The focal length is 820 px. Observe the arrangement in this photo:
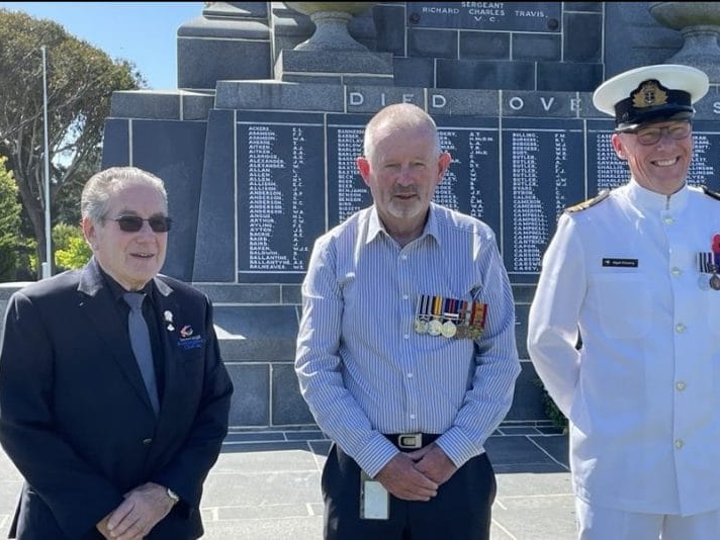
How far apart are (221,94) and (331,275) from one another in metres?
4.49

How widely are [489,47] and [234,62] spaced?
2.59 m

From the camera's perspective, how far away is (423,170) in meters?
2.34

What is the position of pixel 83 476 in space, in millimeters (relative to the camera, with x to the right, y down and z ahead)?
(-748, 561, 2250)

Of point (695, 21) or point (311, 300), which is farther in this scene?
point (695, 21)

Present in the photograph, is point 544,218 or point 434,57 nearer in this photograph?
point 544,218

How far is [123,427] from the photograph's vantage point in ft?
7.62

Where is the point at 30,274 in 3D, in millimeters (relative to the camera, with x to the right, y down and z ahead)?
(-13399, 186, 33933)

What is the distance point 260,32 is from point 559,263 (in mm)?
6062

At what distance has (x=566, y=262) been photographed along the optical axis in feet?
8.09

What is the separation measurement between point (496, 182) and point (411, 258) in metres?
4.38

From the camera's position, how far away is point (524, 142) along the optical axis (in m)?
6.74

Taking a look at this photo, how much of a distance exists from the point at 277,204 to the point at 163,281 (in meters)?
3.85

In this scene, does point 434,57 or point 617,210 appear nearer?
point 617,210

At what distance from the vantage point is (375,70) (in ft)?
23.0

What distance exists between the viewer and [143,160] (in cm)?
670

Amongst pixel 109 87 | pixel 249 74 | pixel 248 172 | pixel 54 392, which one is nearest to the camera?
pixel 54 392

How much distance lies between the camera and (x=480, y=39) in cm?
829

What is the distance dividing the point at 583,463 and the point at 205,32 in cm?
636

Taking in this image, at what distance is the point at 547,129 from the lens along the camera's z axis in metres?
6.78

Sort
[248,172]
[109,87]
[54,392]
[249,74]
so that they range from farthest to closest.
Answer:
[109,87], [249,74], [248,172], [54,392]

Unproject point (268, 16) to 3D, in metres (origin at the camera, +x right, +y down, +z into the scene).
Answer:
(-0.90, -2.51, 8.14)

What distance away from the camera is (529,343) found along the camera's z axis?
2.62 metres
